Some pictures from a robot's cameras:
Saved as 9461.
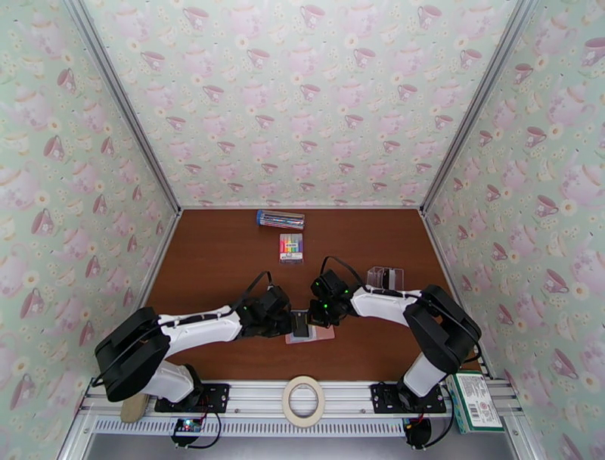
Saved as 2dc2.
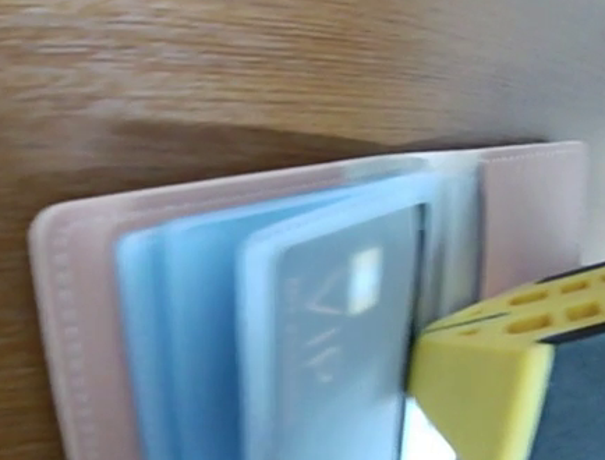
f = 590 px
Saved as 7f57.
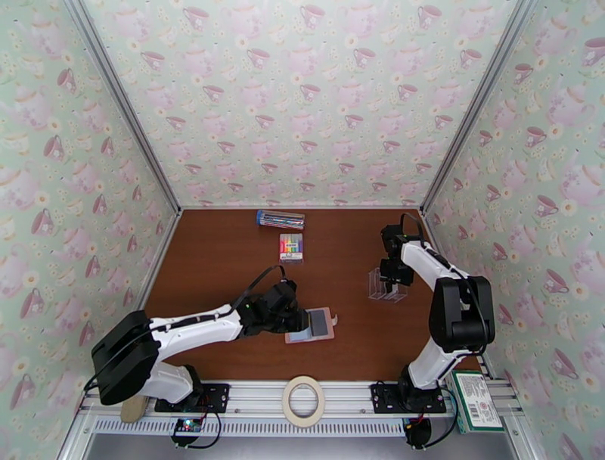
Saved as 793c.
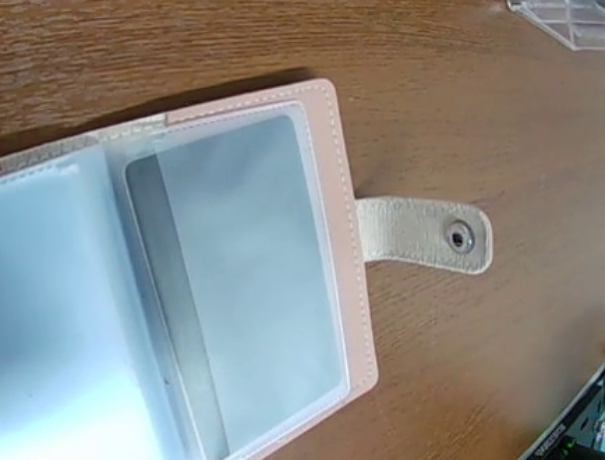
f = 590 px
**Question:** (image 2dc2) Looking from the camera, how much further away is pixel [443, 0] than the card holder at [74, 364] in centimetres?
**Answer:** 4.2 cm.

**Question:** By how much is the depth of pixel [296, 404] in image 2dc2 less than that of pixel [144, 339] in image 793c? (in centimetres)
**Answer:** 3.8 cm.

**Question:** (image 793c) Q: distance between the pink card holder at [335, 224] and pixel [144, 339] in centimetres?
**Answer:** 7.0 cm.

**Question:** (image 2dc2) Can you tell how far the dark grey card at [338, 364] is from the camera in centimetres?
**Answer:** 10.5 cm.

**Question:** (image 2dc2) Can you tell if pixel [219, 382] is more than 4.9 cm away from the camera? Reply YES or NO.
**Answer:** YES.

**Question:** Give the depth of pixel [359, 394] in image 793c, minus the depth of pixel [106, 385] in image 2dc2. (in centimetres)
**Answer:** 11.2 cm.

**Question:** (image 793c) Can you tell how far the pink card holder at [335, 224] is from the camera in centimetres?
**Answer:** 17.9 cm.

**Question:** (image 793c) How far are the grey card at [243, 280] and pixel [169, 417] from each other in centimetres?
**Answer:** 4.1 cm.

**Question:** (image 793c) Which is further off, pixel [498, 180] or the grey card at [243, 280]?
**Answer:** Pixel [498, 180].

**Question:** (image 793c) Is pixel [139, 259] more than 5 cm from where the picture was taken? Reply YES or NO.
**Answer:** YES.

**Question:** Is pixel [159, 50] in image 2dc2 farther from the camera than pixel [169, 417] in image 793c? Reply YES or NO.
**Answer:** NO.

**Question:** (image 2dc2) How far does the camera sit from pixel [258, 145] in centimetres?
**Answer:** 10.3 cm.

